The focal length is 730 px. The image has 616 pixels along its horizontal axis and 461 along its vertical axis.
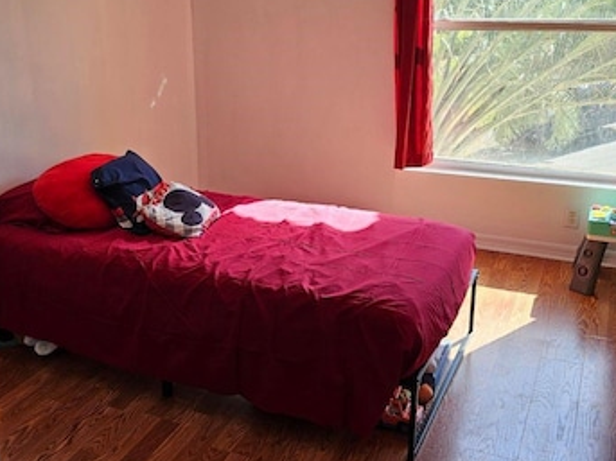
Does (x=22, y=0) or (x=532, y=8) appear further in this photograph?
(x=532, y=8)

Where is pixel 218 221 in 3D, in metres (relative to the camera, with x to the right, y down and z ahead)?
(-0.40, -0.04, 3.23)

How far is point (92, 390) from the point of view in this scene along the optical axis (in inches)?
112

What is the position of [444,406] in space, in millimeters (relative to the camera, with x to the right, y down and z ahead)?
(501, 649, 2836)

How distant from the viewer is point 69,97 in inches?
137

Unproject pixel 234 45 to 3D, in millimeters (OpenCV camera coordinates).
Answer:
(-461, -1161, 4454)

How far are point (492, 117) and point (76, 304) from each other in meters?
2.58

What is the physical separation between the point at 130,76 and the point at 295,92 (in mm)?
1037

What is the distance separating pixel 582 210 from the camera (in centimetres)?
409

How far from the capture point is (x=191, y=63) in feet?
14.9

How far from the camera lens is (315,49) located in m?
4.31

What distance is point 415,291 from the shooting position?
257 cm

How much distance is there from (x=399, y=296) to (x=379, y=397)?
33 cm

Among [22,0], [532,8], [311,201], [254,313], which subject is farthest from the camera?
[311,201]

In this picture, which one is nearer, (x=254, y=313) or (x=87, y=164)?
(x=254, y=313)

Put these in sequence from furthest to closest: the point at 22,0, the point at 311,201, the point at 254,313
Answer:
the point at 311,201 → the point at 22,0 → the point at 254,313

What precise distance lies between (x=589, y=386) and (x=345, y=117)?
2.08 m

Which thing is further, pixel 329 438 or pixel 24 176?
pixel 24 176

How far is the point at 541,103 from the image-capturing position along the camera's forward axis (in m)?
4.08

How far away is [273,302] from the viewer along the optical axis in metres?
2.52

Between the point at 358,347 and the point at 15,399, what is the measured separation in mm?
1358

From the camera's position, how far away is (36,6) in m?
3.18

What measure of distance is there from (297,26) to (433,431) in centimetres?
256
